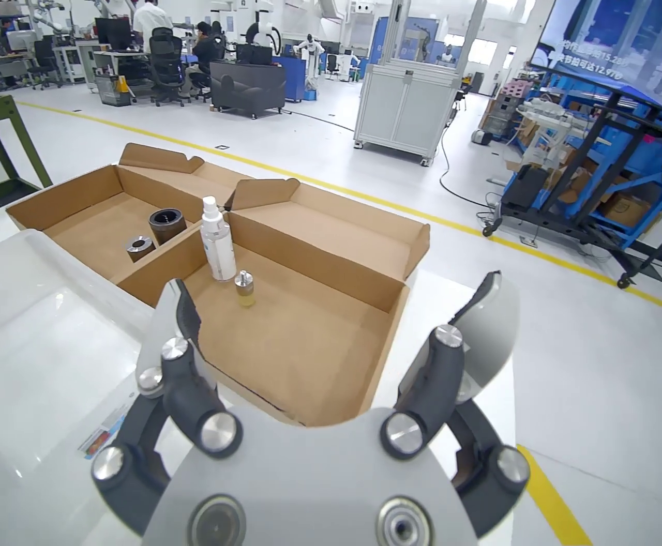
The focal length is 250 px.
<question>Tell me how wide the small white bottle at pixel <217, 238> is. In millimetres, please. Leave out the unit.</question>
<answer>38</answer>
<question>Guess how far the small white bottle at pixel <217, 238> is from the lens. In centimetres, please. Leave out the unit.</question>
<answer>34.2</answer>
